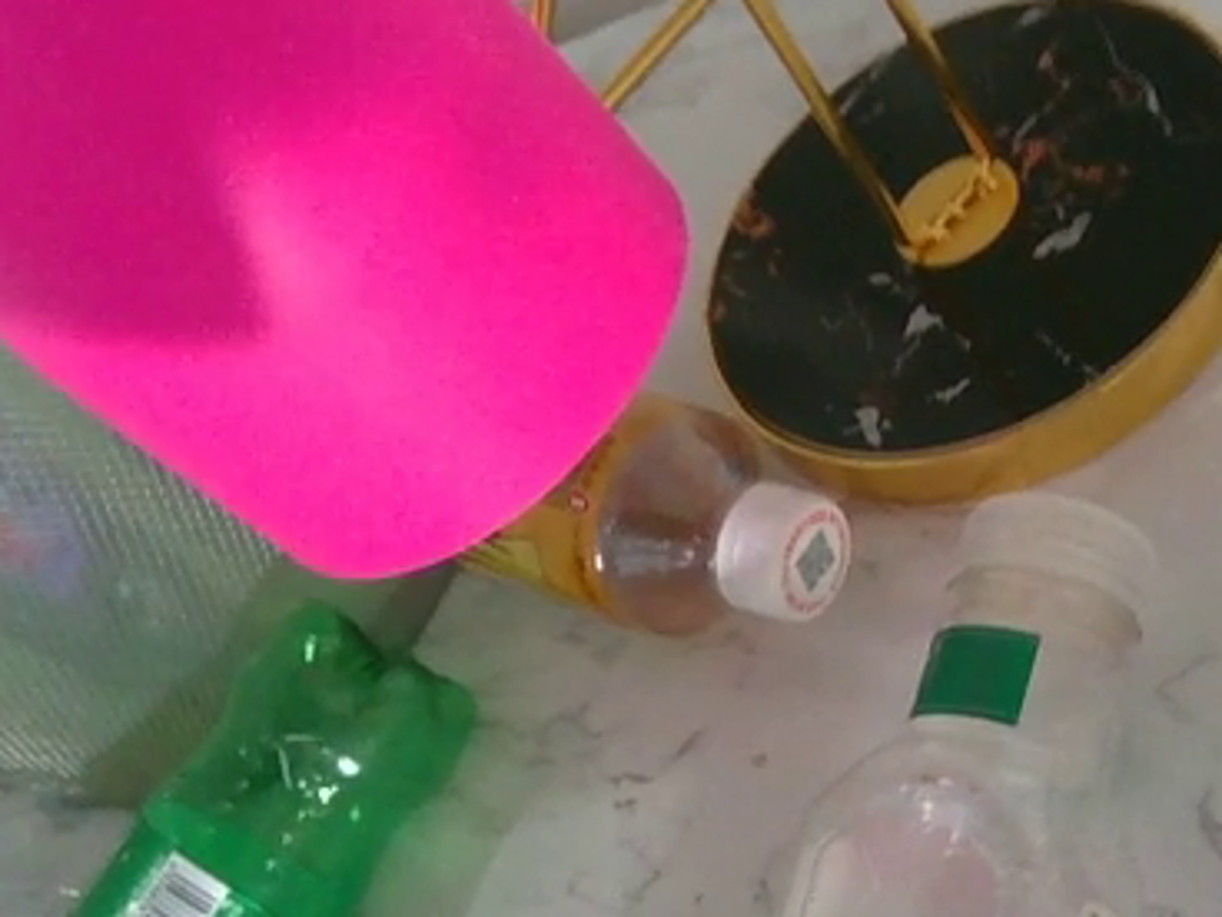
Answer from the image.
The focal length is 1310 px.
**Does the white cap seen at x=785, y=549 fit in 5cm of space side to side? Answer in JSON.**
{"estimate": true}

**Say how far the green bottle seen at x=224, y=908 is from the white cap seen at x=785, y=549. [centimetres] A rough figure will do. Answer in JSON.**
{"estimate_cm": 16}

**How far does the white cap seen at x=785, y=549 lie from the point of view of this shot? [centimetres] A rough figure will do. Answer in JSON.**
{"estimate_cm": 29}

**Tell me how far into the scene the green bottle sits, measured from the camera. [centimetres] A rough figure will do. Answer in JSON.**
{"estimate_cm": 31}

